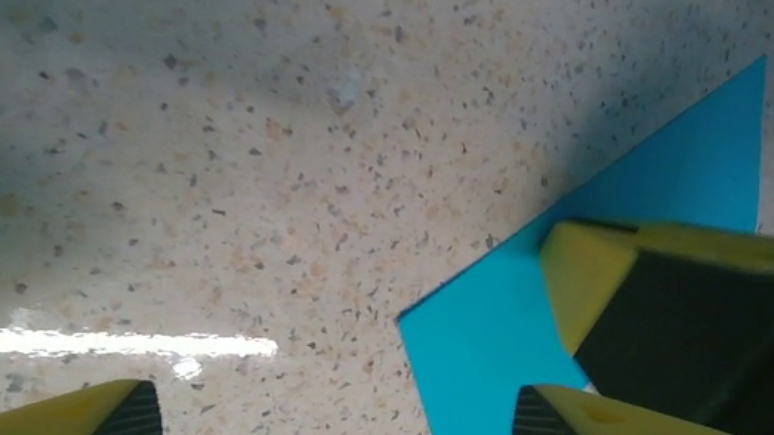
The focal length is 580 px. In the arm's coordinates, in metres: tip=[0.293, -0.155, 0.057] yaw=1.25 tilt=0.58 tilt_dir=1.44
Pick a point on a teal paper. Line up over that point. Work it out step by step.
Teal paper: pixel (481, 338)
Where the gripper would land: (223, 284)
Gap right in the picture ≈ 0.086 m
Gap up in the picture ≈ -0.046 m
Picture right, in the arm's axes = (cos(yaw), sin(yaw)) = (cos(1.25), sin(1.25)) = (0.315, 0.949)
Picture up, in the arm's axes = (-sin(yaw), cos(yaw)) = (-0.949, 0.315)
Move = gap right × picture right + gap up × picture up = 0.086 × (0.315, 0.949) + (-0.046) × (-0.949, 0.315) = (0.071, 0.067) m
Goal = tip + move = (0.293, -0.155) + (0.071, 0.067) = (0.364, -0.088) m
Length of the move = √(0.071² + 0.067²) = 0.098 m
Lined up already (within 0.02 m)? 0.098 ≥ 0.02, so no
